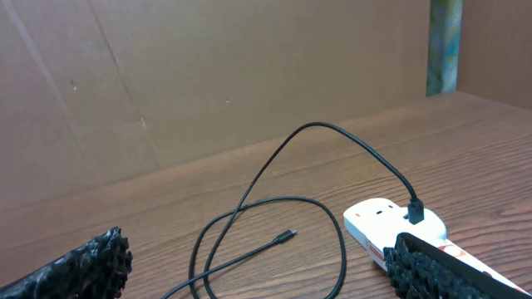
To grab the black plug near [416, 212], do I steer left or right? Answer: To center on the black plug near [416, 212], the arm must translate right.
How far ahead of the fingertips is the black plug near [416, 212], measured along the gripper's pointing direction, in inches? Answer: The approach depth from the fingertips to the black plug near [416, 212] is about 5.4 inches.
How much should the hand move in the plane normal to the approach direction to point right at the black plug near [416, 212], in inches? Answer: To center the black plug near [416, 212] on the tool axis, the gripper moves 5.7 inches right and 3.5 inches down.
